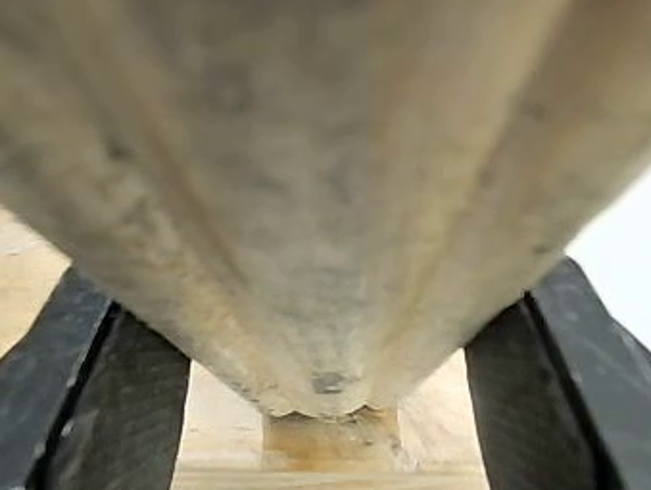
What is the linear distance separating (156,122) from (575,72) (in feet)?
0.112

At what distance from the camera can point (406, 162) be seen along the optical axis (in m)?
0.052

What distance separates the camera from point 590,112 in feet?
0.153

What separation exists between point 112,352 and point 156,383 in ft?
0.039

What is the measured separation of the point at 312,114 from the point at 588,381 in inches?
1.53

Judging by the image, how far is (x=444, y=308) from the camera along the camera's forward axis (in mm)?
70

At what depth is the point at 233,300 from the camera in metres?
0.066

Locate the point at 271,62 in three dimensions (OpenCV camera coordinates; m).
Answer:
(-0.004, -0.014, 0.042)

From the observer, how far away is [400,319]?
2.75 inches

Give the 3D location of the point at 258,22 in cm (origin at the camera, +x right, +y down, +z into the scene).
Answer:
(-0.5, -1.6, 4.0)

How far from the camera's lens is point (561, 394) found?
6.0 cm

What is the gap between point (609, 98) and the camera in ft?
0.148

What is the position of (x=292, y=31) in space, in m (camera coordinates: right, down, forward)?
(-0.002, -0.015, 0.040)

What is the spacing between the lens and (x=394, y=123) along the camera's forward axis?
1.90 inches

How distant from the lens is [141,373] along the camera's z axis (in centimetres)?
7.1

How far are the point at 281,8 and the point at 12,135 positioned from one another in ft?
0.080
